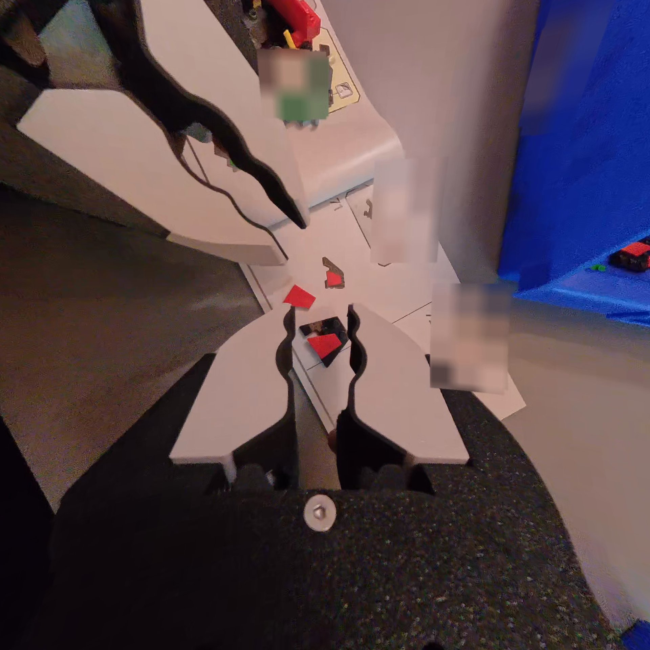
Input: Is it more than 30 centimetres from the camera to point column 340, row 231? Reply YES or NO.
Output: NO
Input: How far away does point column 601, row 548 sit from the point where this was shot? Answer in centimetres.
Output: approx. 18.9 centimetres
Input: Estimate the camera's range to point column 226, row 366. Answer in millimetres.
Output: approx. 88 millimetres
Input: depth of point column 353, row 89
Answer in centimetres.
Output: approx. 18.3 centimetres
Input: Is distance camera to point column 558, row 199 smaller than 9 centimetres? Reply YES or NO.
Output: NO
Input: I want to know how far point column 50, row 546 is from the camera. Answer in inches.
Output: approx. 5.6 inches
